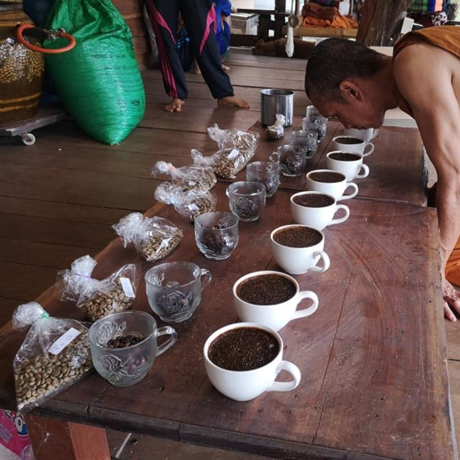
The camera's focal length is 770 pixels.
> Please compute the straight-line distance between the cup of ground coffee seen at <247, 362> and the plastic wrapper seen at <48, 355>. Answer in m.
0.25
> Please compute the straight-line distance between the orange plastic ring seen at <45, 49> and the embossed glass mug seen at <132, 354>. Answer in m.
1.59
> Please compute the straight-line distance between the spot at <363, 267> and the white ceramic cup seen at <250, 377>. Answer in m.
0.39
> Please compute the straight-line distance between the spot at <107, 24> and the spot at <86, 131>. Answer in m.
0.44
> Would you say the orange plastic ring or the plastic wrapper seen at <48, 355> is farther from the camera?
orange plastic ring
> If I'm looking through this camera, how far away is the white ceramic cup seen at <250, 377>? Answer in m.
0.93
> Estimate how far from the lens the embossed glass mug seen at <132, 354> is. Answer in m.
0.96
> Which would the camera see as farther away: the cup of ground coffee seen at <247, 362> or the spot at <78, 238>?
spot at <78, 238>
